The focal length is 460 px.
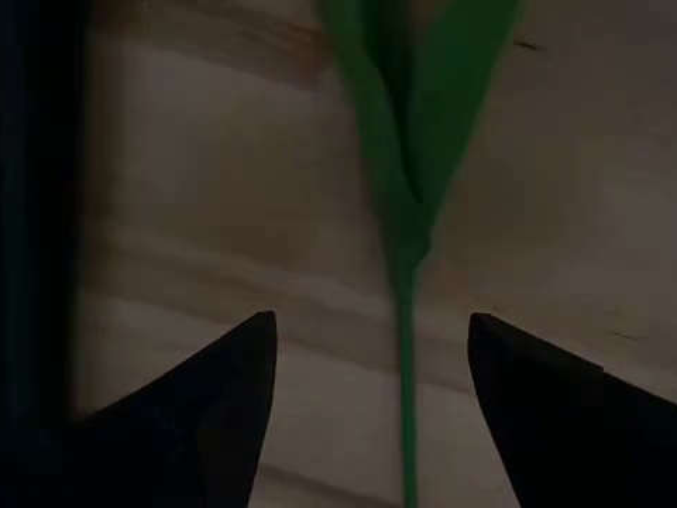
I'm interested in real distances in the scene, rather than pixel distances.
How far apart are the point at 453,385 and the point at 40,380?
0.126 metres

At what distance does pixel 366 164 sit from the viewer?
0.117 meters

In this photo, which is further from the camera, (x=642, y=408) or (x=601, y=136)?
(x=601, y=136)

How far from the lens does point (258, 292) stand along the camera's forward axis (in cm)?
13.2

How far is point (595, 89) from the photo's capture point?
10.7 cm

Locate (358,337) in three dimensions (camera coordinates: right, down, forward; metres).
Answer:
(0.006, 0.025, 0.137)

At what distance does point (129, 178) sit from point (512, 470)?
0.374ft

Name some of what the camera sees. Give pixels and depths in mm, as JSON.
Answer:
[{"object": "green stem", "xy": [405, 353], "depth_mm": 137}]

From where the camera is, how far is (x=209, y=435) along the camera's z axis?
0.063m

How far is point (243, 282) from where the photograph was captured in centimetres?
13.1

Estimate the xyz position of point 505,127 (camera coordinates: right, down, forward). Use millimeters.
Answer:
(41, -31, 111)

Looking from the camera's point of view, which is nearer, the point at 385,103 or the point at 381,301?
the point at 385,103

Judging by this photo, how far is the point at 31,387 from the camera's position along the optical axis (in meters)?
0.137

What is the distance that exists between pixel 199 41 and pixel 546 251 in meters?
0.103

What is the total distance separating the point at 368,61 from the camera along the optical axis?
104mm

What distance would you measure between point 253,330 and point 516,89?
8.2 centimetres

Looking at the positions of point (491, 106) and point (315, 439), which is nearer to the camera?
point (491, 106)

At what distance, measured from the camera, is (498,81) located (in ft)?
0.353
